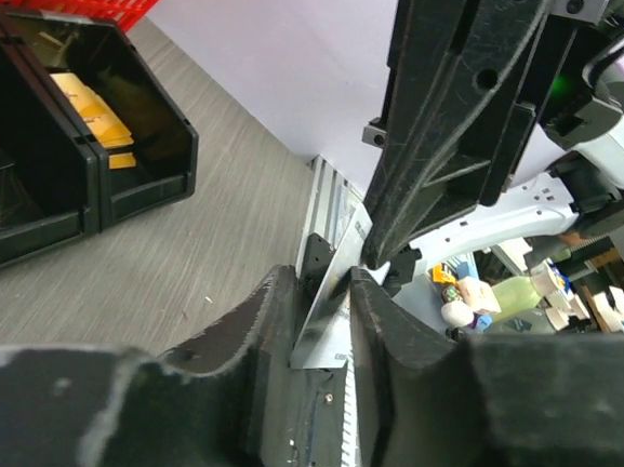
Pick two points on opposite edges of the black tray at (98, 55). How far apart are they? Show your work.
True size: about 18.0 cm
Edges: (62, 14), (160, 204)
Size in the image = sqrt((160 - 62)^2 + (204 - 14)^2) = 214 px
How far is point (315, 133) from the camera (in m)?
0.73
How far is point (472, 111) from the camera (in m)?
0.16
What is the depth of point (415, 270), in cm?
48.0
